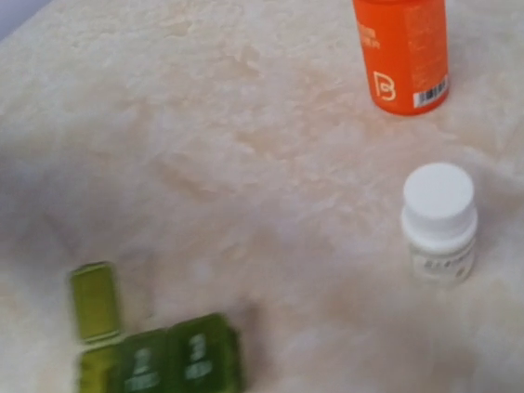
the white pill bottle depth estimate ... 18 cm
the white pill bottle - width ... 3 cm
